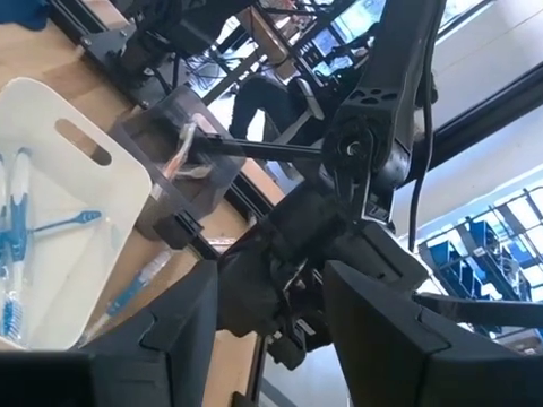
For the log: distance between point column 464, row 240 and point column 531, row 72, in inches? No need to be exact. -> About 157 in.
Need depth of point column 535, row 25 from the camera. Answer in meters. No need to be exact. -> Depth: 3.58 m.
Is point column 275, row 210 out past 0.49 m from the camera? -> No.
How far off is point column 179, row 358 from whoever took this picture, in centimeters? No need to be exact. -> I'd estimate 6 cm.
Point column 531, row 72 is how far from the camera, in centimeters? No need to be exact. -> 45 cm.
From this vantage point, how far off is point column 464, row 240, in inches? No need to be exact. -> The camera is 157 in from point column 464, row 240.
